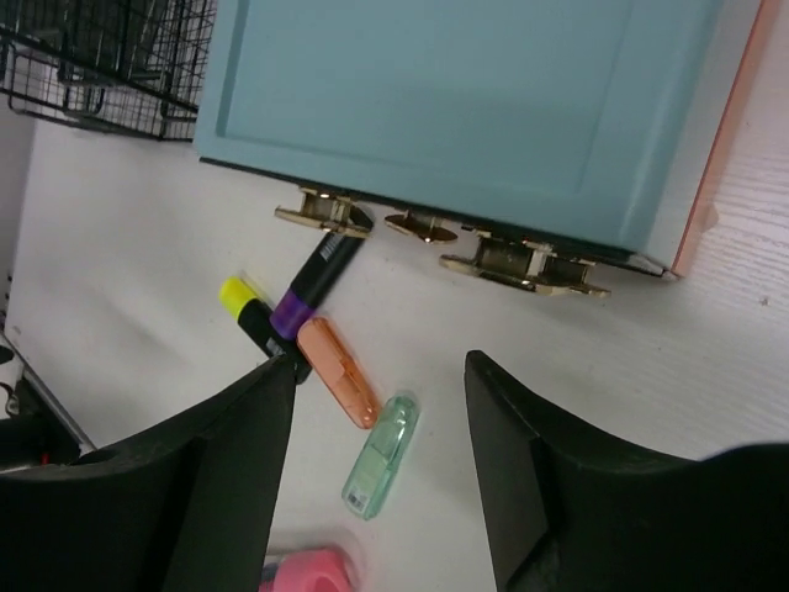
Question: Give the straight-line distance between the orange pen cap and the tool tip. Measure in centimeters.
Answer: 18.4 cm.

